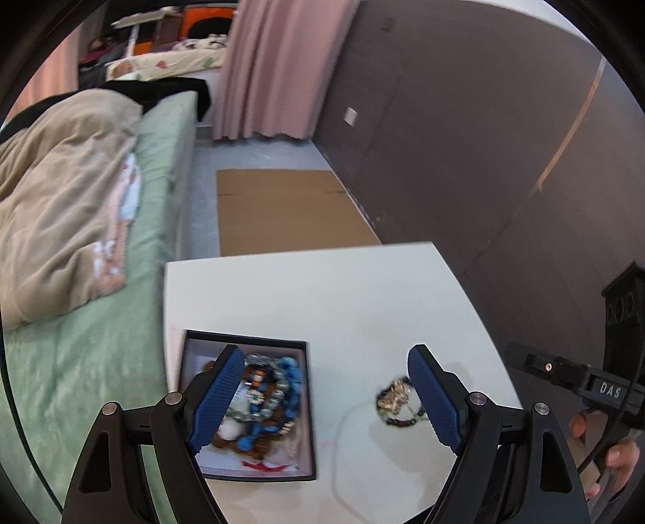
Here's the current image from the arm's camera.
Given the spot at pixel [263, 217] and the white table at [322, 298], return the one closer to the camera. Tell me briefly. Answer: The white table at [322, 298], I think.
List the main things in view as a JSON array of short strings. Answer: ["white table", "open box of jewelry", "bracelets", "gripper", "hand", "bed with green sheet", "beige blanket", "flat brown cardboard", "pink curtains", "dark wall", "second bed"]
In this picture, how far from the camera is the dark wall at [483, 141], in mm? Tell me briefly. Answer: Roughly 563 millimetres.
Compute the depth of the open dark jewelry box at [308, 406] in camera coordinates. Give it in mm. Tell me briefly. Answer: Its depth is about 172 millimetres.
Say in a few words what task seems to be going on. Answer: Sorting jewelry with a gripper
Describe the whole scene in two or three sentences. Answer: A black gripper with blue pads is held over a white table, where an open box full of jewelry sits near a small pile of bracelets. A bed with a green sheet and a beige blanket is on the left, and a dark wall is on the right. Farther back there are pink curtains, another bed and a flat piece of brown cardboard on the floor.
